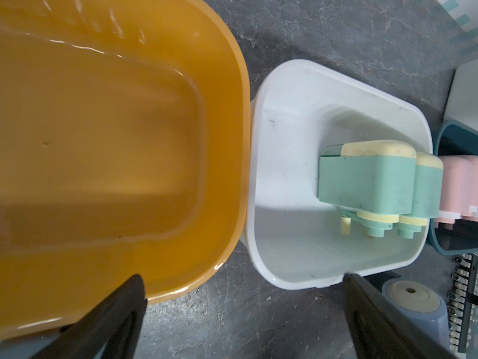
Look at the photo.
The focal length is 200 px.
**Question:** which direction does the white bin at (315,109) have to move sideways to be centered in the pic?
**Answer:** Left

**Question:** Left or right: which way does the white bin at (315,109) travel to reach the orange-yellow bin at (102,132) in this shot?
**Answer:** Left

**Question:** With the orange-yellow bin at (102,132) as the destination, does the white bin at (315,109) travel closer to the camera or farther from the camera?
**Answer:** Closer

